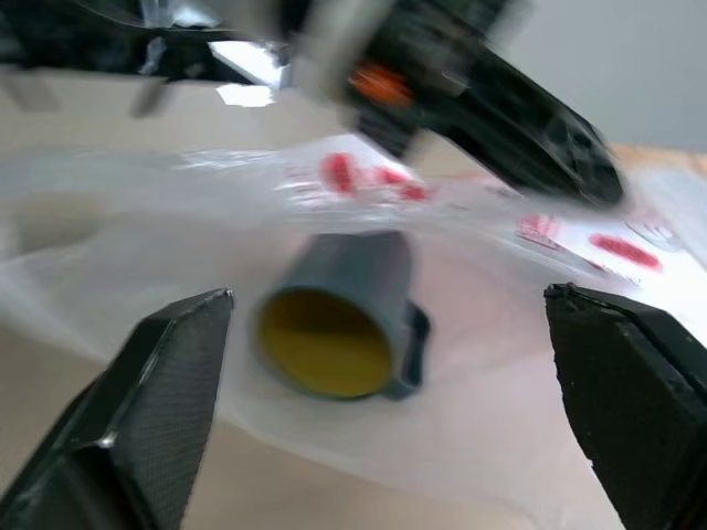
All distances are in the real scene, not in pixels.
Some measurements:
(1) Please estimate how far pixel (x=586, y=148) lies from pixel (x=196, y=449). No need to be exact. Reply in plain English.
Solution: My estimate is 6 in.
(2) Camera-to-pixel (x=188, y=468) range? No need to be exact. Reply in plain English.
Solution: Depth: 3 in.
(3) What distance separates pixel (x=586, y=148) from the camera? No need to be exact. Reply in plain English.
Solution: It's 6 in away.
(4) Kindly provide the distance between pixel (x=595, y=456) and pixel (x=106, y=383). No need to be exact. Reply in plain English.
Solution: approx 3 in
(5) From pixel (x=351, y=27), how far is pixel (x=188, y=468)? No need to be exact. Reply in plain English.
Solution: Roughly 5 in.
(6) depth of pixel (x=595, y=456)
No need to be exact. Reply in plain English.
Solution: Estimated at 3 in.
